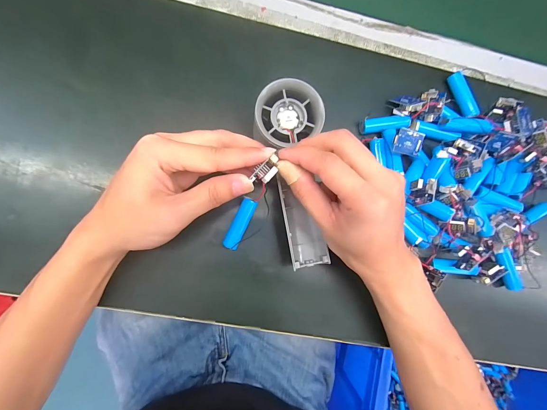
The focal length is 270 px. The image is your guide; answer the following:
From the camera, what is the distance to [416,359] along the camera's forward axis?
234 millimetres

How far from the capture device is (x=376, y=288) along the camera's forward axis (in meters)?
0.224

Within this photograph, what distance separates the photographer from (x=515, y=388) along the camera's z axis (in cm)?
67.6

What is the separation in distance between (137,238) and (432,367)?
0.260 meters

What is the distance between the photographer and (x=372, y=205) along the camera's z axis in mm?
172

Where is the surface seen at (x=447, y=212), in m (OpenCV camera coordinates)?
(0.166, 0.008, 0.259)

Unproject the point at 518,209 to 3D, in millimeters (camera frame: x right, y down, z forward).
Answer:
(255, 5, 283)

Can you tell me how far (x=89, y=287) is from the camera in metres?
0.204

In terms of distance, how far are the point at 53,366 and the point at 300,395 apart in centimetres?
33.0

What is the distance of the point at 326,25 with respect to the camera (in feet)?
0.954

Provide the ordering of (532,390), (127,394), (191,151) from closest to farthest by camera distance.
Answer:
(191,151), (127,394), (532,390)

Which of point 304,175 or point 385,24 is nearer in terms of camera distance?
point 304,175

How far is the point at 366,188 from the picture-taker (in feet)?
0.575

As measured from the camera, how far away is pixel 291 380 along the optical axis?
413mm

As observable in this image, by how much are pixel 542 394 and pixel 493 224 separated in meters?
0.659

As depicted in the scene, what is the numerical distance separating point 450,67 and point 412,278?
0.243 metres

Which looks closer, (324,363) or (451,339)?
(451,339)

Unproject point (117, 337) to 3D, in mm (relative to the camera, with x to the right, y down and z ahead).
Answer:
(-249, 213, 426)

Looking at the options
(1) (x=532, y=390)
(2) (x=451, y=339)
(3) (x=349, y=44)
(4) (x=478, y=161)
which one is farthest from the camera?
(1) (x=532, y=390)

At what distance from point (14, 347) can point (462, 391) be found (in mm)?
359

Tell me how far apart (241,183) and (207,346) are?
1.136 feet

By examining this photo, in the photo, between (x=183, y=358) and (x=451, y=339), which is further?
(x=183, y=358)

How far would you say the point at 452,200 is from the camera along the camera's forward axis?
0.260m
